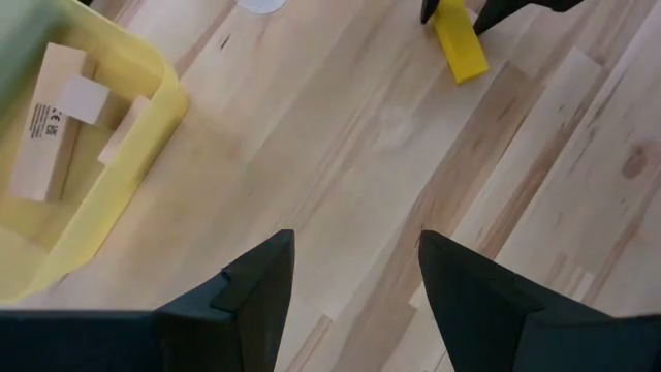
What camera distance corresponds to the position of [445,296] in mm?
87

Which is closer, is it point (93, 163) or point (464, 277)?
point (464, 277)

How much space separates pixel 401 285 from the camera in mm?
285

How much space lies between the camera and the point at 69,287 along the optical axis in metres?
0.265

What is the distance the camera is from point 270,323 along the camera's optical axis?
7.8 cm

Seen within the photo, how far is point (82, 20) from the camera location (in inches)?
9.66

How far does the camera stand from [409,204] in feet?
0.945

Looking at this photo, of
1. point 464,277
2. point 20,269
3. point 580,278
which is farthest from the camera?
point 580,278

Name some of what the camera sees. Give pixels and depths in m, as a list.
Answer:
- yellow tub (93, 155): 0.268 m

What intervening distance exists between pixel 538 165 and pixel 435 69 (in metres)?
0.127

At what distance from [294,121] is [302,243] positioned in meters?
0.103

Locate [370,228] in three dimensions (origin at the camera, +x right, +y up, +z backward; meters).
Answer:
(0.032, -0.034, -0.285)

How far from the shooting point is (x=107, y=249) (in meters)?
0.269

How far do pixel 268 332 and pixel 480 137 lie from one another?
0.274 m

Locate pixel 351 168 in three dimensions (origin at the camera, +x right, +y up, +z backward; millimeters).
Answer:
(16, 17, -286)

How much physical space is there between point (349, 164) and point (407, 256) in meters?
0.093

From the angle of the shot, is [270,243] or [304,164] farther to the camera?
[304,164]

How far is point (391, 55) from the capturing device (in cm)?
29.2
